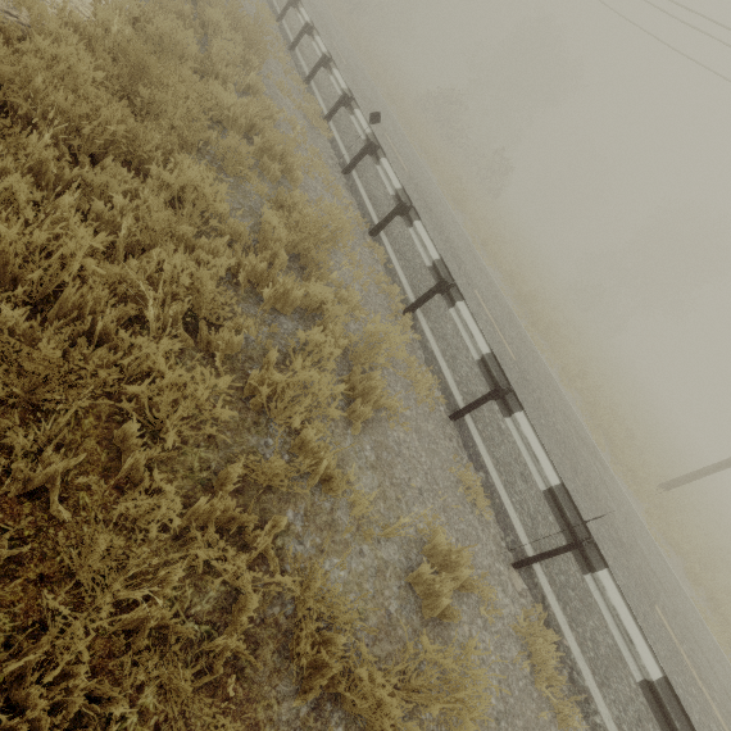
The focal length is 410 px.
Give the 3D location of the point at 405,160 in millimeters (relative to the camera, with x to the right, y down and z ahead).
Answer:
(1419, -7118, 14066)

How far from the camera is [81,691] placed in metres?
1.92

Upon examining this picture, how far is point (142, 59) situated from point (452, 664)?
7.15 m

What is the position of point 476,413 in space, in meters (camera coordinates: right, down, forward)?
(1.75, 0.75, 6.45)

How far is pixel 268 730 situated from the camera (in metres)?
2.45

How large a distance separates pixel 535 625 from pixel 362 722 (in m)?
2.56

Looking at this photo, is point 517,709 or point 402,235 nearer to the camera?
point 517,709

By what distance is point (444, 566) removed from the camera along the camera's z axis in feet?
13.1

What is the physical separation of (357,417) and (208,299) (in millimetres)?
1870

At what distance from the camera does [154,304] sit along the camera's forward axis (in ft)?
10.7

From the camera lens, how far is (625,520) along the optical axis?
8839mm

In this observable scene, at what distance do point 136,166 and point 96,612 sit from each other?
14.1ft

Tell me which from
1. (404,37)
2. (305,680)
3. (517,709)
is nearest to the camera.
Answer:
(305,680)

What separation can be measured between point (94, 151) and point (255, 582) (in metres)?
4.18

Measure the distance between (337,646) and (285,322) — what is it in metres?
3.02

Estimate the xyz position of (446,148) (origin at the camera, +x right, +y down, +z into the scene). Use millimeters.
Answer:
(5963, -15847, 29397)

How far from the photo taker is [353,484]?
389 centimetres

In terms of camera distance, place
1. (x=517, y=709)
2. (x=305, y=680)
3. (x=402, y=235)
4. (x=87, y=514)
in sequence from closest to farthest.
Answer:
(x=87, y=514) < (x=305, y=680) < (x=517, y=709) < (x=402, y=235)

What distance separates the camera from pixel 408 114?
23.1m

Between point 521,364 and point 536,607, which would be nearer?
point 536,607

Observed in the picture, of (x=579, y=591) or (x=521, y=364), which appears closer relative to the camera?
(x=579, y=591)
